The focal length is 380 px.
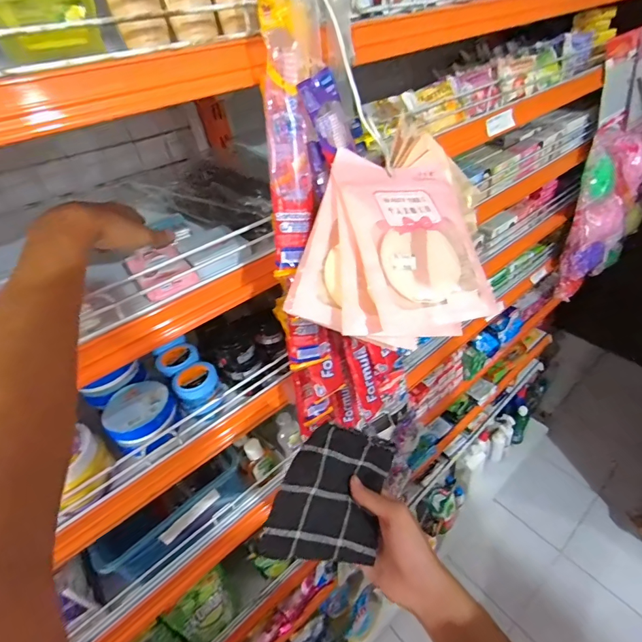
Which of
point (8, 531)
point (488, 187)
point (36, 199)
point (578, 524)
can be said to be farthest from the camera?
point (578, 524)

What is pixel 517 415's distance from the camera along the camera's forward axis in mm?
1415

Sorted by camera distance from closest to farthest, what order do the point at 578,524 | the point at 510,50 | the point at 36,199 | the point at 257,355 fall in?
the point at 257,355, the point at 36,199, the point at 510,50, the point at 578,524

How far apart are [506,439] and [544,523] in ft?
0.971

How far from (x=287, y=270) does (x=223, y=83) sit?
0.176 metres

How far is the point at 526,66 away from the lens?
62.3 centimetres

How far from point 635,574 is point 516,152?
1359 millimetres

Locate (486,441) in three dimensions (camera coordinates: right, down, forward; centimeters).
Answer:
(58.9, 42.7, 134.3)

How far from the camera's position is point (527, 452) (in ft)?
4.696

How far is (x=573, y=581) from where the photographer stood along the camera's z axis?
1.212m

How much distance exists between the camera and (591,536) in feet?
4.165

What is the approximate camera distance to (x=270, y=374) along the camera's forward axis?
0.554 meters

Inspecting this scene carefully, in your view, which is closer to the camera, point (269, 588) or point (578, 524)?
point (269, 588)

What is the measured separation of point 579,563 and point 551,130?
1333 millimetres

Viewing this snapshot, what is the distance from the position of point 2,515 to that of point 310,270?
258 millimetres

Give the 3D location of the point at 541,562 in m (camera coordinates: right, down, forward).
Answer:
(0.739, 0.805, 1.258)

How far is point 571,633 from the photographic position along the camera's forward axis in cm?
112.3

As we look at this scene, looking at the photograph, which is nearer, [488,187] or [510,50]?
[488,187]

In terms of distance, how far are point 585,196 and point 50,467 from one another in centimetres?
104.9

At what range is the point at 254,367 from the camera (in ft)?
1.773

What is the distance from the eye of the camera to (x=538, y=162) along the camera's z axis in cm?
77.2

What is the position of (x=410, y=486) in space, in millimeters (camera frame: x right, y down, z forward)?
(268, 490, 1138)

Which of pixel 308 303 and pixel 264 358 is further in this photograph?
pixel 264 358
